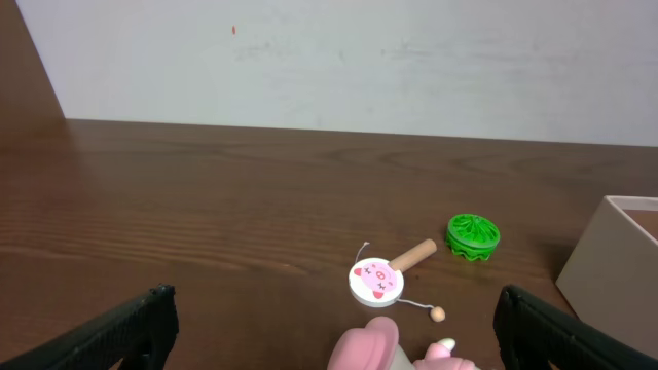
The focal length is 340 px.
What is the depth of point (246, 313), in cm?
28.1
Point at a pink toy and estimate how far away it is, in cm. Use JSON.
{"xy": [366, 350], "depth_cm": 20.1}
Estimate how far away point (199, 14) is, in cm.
52.3
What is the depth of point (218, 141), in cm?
56.8
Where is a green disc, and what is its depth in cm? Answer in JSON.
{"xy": [474, 234], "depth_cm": 34.0}
